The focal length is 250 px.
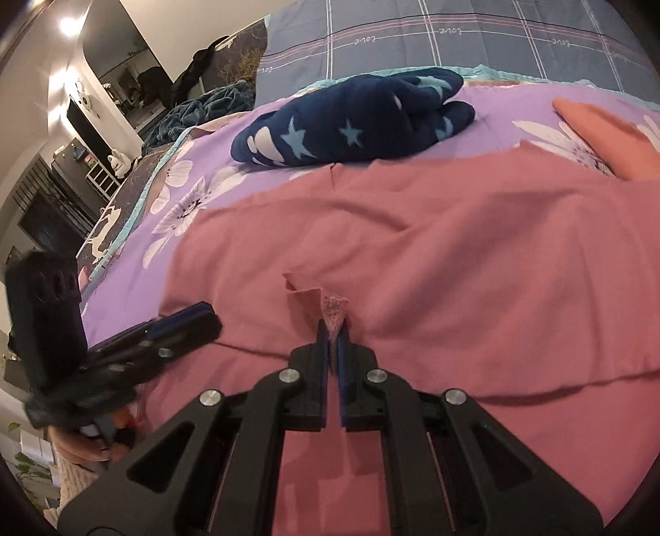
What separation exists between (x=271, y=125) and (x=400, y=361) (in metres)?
0.32

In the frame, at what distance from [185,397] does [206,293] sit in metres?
0.09

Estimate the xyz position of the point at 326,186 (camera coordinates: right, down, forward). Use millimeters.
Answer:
(-4, -66, 213)

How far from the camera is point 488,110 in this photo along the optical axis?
250 millimetres

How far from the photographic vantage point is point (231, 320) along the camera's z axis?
0.17 metres

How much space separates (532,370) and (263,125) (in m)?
0.40

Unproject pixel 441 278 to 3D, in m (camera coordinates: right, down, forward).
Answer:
(0.060, 0.009, 0.128)

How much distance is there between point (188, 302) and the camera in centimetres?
20.3

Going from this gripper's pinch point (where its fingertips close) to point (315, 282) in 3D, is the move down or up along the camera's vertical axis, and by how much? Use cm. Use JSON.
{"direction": "up", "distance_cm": 2.4}

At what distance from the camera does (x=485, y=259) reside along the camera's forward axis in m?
0.12

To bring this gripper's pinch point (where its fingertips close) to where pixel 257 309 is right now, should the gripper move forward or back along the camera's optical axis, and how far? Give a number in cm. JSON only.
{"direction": "forward", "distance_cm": 3.9}

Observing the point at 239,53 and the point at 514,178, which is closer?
the point at 514,178

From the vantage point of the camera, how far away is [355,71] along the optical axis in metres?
0.56

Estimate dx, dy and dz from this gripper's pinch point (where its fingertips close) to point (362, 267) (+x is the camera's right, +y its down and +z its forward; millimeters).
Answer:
(18, -34, 24)

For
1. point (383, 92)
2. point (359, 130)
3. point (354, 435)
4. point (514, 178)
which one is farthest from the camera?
point (359, 130)

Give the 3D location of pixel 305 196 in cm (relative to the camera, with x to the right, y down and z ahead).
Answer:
(-2.2, -5.8, 21.7)

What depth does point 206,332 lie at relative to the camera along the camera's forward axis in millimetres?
143

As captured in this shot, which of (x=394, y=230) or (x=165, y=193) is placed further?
(x=165, y=193)

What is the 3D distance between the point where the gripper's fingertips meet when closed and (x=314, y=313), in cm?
1.7

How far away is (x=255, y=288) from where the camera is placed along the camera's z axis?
7.09 inches

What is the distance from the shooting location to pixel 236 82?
2.828 feet

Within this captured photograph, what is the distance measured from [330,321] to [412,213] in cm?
8.9

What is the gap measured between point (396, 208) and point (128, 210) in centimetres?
76.5

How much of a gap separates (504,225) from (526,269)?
0.03 meters

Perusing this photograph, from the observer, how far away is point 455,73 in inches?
9.09

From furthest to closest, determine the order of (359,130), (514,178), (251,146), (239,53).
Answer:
(239,53), (251,146), (359,130), (514,178)

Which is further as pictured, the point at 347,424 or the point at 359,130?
the point at 359,130
